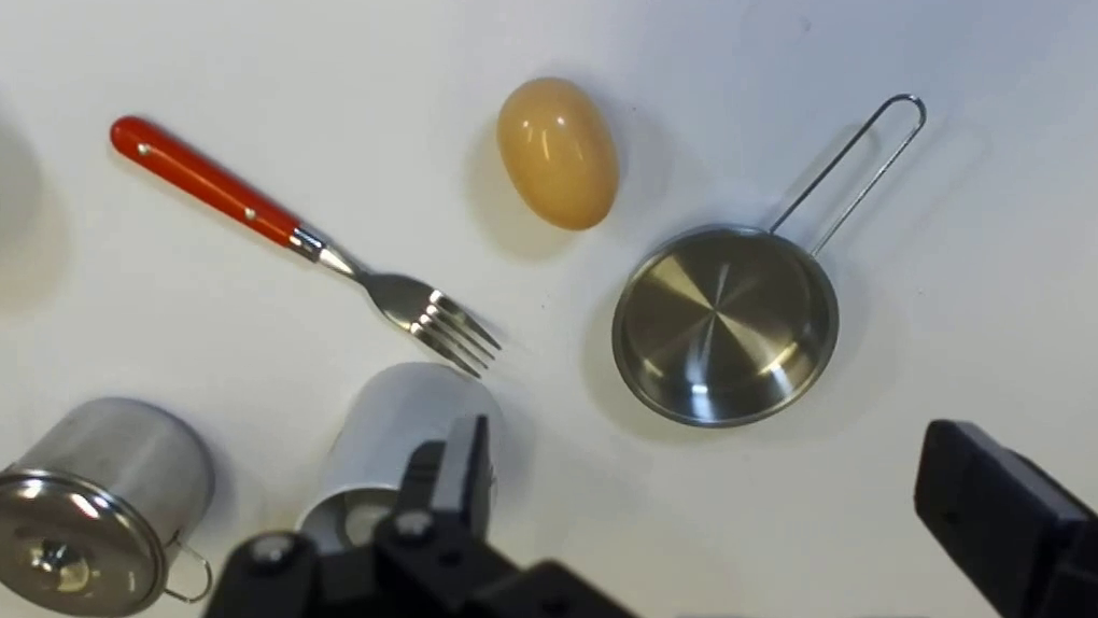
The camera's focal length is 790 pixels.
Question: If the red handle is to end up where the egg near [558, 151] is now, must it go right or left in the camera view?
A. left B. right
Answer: B

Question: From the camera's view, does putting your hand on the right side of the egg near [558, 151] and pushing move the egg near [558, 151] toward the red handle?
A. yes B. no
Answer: A

